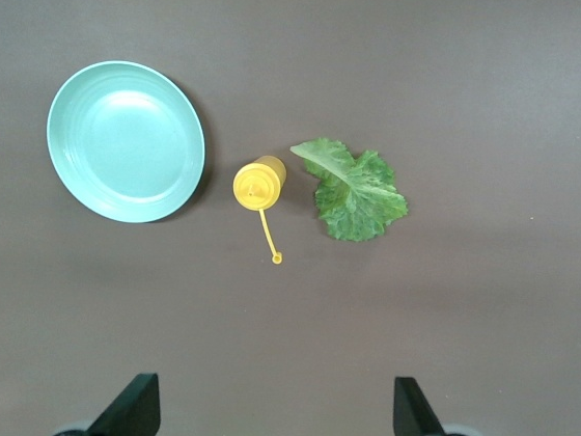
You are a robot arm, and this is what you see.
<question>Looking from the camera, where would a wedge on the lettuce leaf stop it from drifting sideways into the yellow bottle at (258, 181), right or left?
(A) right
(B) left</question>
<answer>B</answer>
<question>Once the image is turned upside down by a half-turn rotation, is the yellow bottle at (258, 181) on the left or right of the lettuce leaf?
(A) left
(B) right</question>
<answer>B</answer>
